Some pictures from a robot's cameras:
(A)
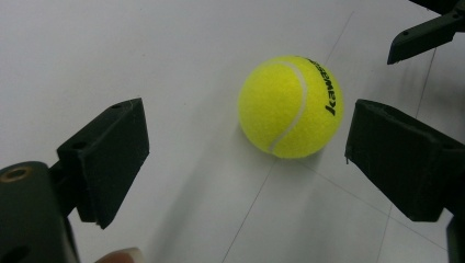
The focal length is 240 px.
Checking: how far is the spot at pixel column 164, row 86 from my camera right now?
7.7 inches.
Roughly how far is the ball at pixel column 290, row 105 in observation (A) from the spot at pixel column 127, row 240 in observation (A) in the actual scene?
5.1 inches.
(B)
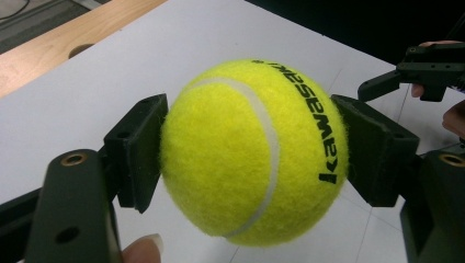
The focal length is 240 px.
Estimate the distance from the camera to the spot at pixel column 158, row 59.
12.7 inches.
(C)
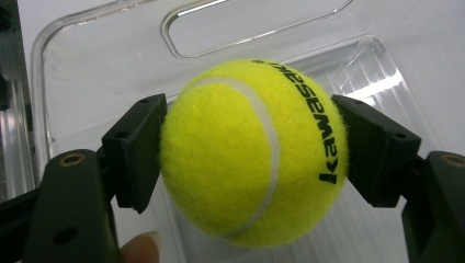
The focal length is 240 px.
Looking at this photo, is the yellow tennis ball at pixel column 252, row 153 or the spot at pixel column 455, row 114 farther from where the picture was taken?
The spot at pixel column 455, row 114.
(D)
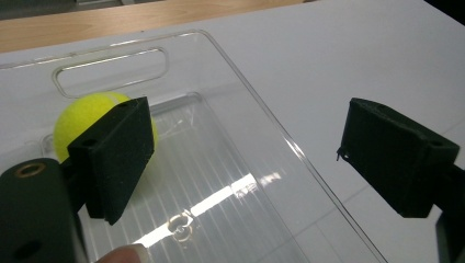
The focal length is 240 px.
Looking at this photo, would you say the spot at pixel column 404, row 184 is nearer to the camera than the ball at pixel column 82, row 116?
Yes.
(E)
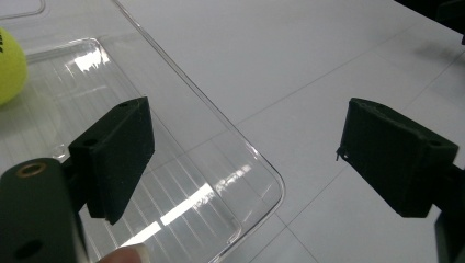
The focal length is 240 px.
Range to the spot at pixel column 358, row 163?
3.5 inches.
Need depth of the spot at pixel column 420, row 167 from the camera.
2.6 inches.
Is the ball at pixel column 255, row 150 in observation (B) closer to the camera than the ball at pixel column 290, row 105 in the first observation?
Yes.
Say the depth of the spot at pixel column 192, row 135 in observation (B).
3.2 inches.
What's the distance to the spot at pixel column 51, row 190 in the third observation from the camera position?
2.4 inches.
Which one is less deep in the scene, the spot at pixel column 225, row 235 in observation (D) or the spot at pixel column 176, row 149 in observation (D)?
The spot at pixel column 225, row 235 in observation (D).
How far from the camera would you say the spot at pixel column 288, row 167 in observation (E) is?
7.8 inches.
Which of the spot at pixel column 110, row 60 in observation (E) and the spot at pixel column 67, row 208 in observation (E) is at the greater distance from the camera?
The spot at pixel column 110, row 60 in observation (E).
